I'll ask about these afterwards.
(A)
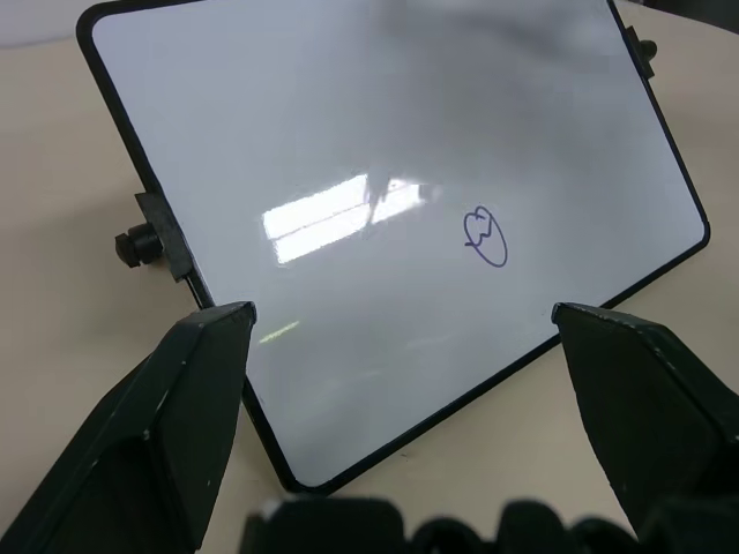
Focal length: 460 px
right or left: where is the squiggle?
Right
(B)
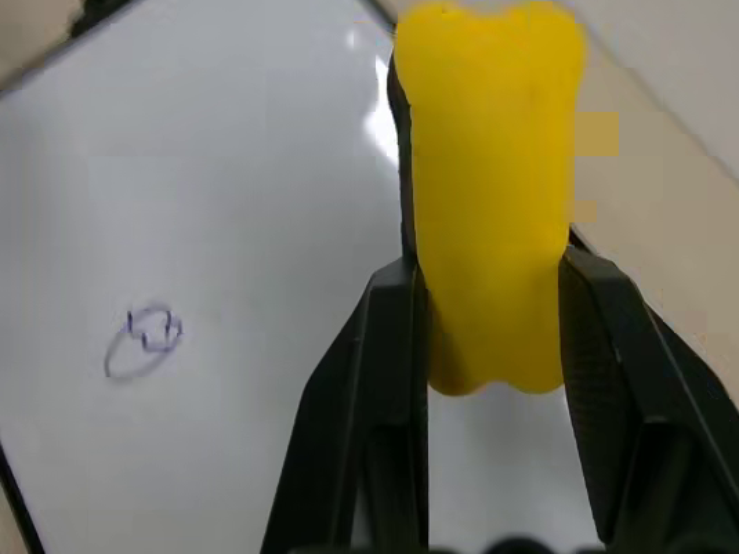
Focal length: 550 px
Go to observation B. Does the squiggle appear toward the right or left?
Left
